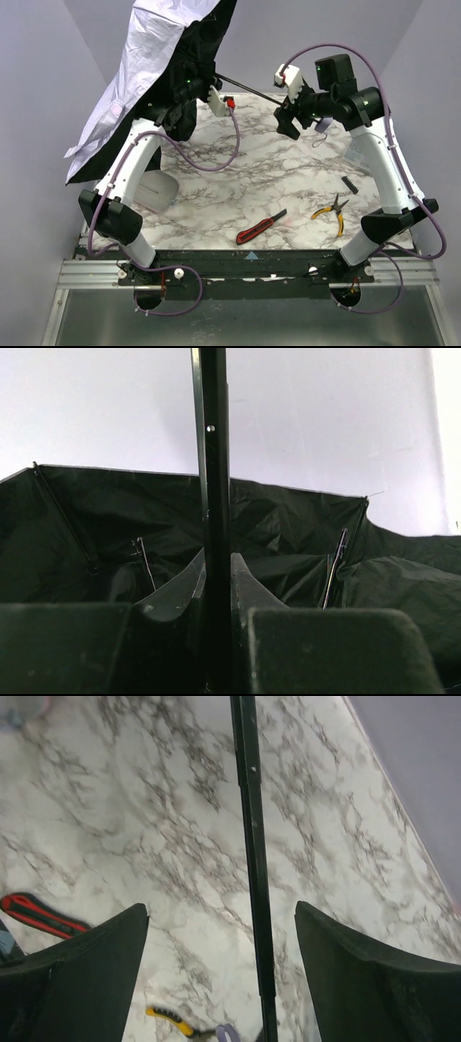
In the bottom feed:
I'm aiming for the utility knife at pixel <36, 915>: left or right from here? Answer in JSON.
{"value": "left"}

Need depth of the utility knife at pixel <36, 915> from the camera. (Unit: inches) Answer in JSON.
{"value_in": 16.6}

